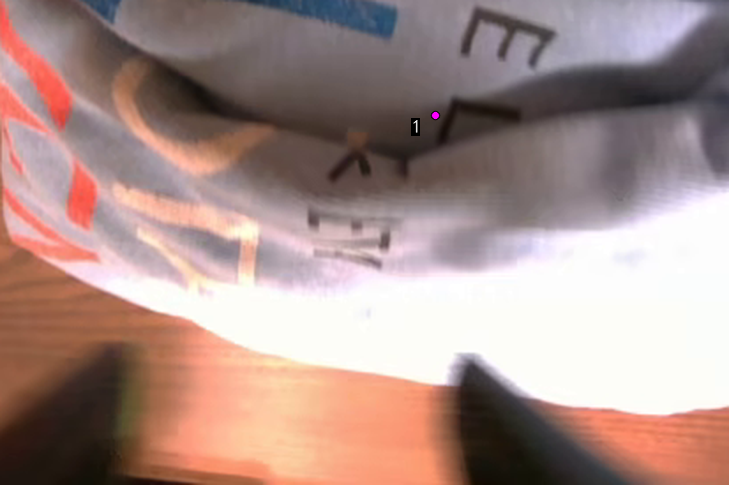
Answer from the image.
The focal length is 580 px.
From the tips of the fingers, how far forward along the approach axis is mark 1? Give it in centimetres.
roughly 2.2 cm

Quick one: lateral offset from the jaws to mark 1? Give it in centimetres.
right 2.5 cm

